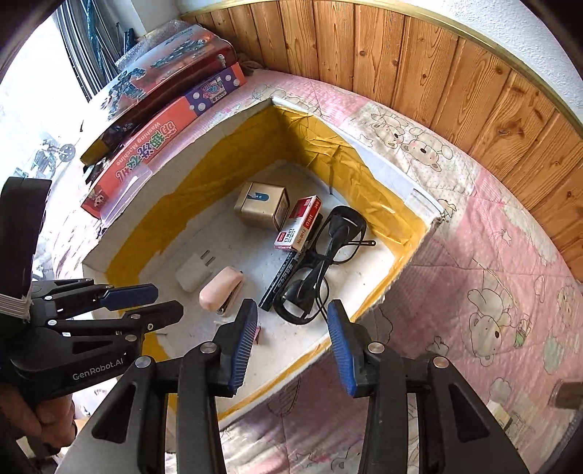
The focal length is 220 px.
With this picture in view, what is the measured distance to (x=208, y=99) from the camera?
0.405 m

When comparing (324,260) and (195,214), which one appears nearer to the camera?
(324,260)

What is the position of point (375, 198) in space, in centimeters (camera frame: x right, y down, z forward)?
(8.8, -5.1, 21.9)

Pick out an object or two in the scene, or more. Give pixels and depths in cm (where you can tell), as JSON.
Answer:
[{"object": "white cardboard box", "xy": [419, 197], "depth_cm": 16.1}, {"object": "wooden wall", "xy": [401, 55]}, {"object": "pink quilted cover", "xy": [492, 274]}, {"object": "pink stapler", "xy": [220, 290], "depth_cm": 23.4}]

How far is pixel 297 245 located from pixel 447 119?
364mm

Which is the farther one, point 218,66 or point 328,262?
point 218,66

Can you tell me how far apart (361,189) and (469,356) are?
0.260 metres

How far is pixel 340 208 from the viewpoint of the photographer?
0.855ft

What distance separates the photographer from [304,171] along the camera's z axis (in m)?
0.303

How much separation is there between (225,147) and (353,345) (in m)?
0.247

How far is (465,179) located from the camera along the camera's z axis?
28.1 centimetres

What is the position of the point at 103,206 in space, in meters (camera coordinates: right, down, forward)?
(-0.393, -0.084, 0.342)

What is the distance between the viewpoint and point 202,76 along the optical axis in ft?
1.193

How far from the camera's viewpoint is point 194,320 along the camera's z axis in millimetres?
261

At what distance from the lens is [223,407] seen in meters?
0.216

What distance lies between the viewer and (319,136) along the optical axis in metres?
0.215

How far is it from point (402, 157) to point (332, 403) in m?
0.362

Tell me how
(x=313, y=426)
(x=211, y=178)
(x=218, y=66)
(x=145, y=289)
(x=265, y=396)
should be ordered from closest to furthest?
(x=265, y=396), (x=145, y=289), (x=313, y=426), (x=211, y=178), (x=218, y=66)
